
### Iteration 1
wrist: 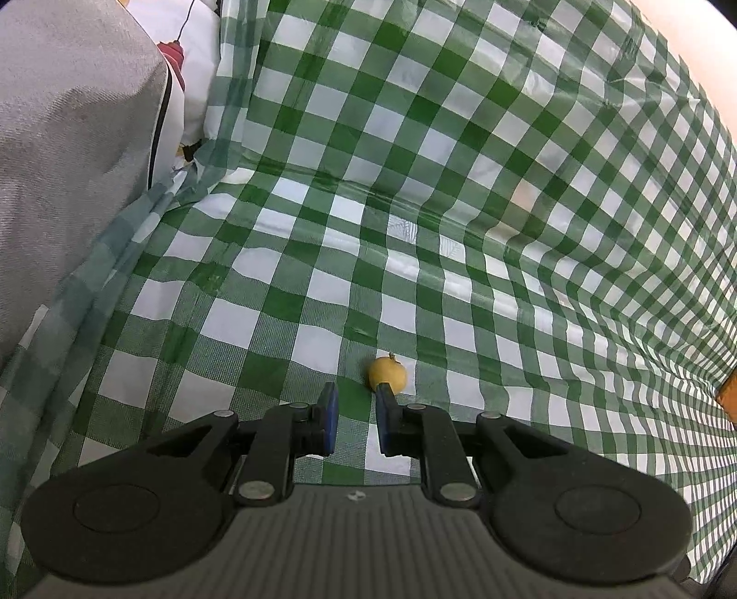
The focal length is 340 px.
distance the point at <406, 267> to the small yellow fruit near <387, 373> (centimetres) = 13.2

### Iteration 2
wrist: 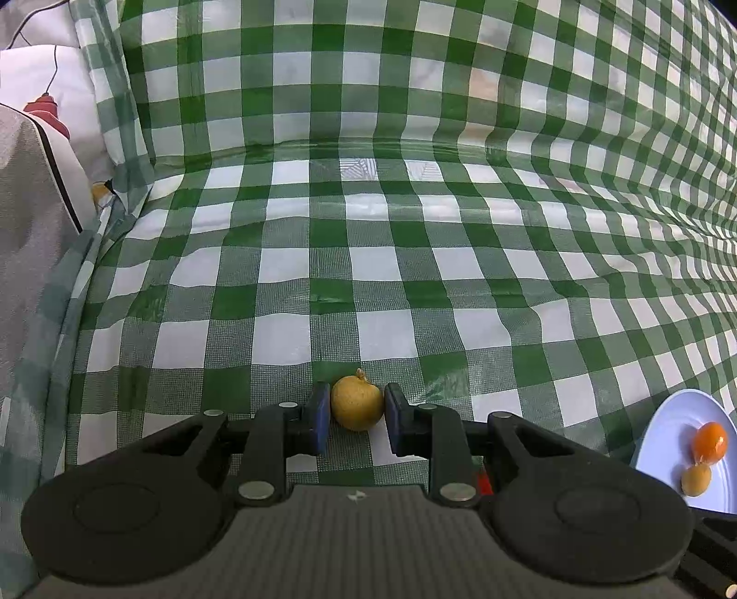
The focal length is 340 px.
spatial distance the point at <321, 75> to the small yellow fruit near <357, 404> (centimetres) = 27.1
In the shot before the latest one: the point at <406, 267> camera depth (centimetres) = 32.2

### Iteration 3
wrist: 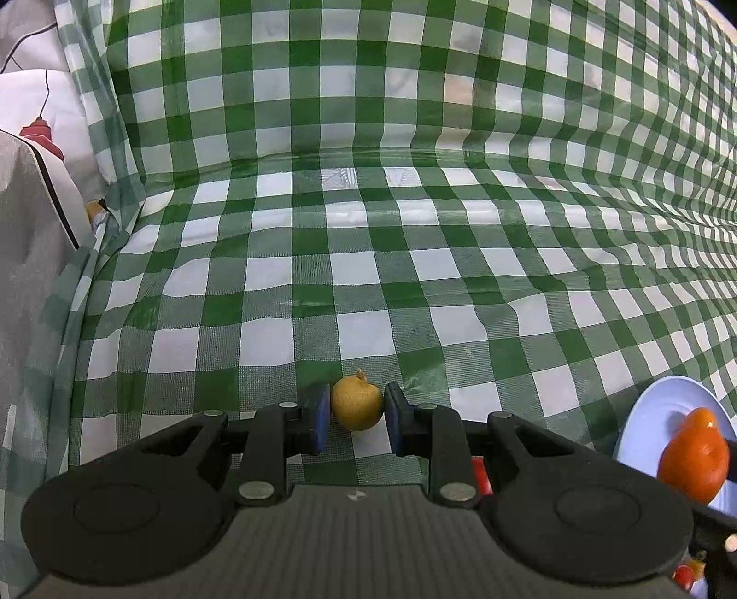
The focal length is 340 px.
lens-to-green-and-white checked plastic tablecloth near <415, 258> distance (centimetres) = 25.5
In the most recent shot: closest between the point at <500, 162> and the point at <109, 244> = point at <109, 244>
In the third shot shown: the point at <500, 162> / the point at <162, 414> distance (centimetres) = 40.2

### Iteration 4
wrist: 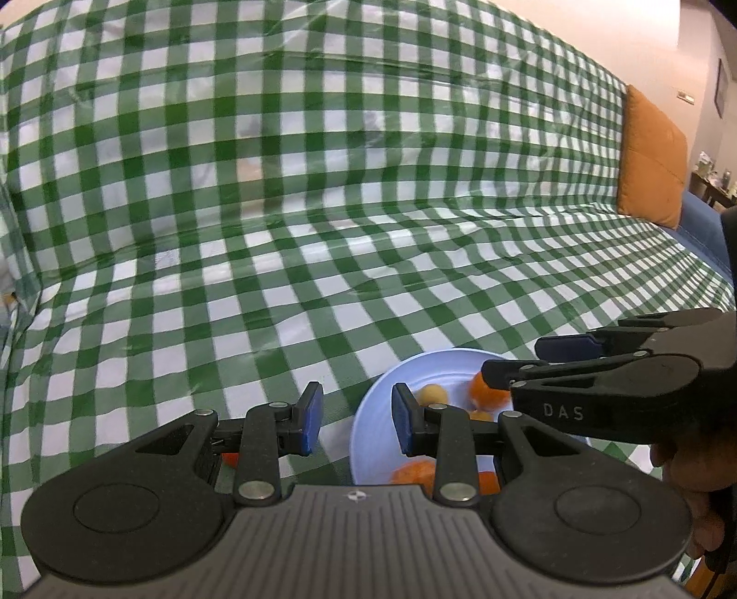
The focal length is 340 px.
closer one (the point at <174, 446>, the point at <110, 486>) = point at <110, 486>
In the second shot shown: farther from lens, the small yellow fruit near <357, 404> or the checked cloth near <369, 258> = checked cloth
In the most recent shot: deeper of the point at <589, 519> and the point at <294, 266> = point at <294, 266>

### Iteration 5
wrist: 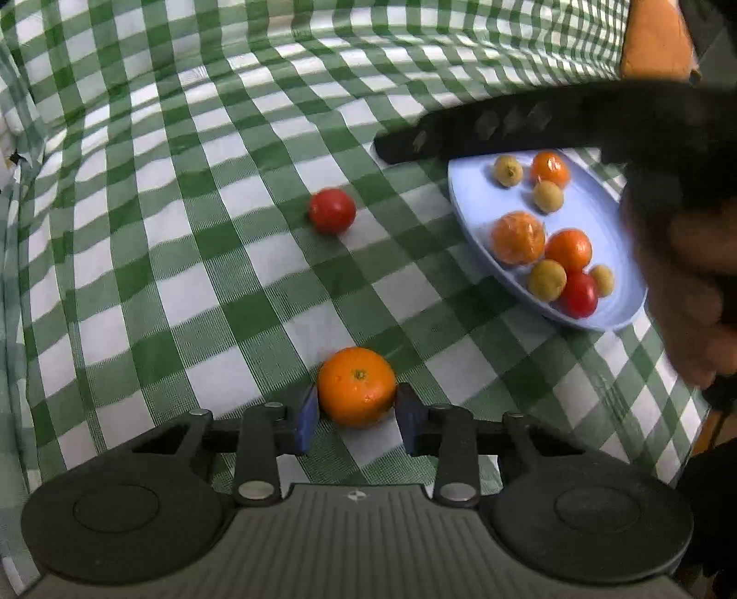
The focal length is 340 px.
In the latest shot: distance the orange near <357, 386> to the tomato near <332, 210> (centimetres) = 12.0
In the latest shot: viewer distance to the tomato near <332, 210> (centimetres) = 21.1
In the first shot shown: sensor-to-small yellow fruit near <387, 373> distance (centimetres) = 22.2
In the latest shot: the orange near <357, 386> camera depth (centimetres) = 13.8
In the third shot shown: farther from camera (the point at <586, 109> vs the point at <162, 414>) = point at <586, 109>
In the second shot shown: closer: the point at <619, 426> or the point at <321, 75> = point at <619, 426>
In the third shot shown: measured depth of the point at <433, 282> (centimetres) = 24.3
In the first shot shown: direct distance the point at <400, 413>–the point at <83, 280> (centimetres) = 20.2
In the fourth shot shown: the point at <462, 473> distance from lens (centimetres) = 6.6
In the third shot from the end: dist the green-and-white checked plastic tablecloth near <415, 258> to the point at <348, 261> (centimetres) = 5.0
